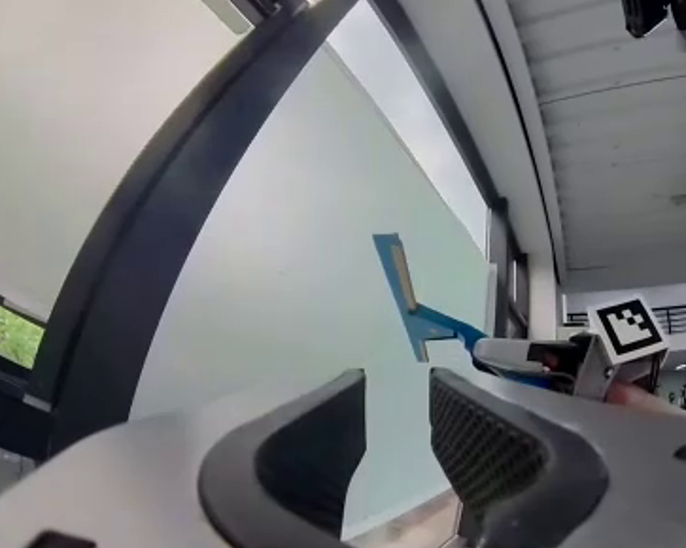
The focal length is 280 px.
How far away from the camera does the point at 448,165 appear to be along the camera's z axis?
1377 millimetres

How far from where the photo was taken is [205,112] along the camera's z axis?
1.197 ft

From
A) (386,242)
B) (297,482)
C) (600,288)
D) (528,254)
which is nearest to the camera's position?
(297,482)

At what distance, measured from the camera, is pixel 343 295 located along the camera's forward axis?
0.71 metres

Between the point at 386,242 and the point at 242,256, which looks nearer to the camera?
the point at 386,242

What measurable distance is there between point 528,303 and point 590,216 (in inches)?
41.39

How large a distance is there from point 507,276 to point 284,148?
1641mm

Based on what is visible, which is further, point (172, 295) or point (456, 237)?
point (456, 237)

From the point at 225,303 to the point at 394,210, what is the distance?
601 mm

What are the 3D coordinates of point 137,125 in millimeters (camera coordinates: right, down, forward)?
(-345, -226, 387)

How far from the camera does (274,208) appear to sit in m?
0.58

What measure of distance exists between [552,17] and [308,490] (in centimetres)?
185.2

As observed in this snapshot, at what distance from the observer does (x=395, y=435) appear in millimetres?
840

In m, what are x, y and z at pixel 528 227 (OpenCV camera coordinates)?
(1.550, -0.364, 2.056)

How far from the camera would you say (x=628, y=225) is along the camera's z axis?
75.38 inches

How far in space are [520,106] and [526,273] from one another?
1667 millimetres

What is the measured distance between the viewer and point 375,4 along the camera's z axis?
87.1 cm

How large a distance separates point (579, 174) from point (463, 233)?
53.93 inches

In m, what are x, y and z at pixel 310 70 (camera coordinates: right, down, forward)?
(-0.102, -0.525, 0.640)

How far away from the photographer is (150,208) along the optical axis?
31.2 cm

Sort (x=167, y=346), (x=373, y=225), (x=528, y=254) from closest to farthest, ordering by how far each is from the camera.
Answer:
(x=167, y=346) < (x=373, y=225) < (x=528, y=254)

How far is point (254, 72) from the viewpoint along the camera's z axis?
1.314ft

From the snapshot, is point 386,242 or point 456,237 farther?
point 456,237
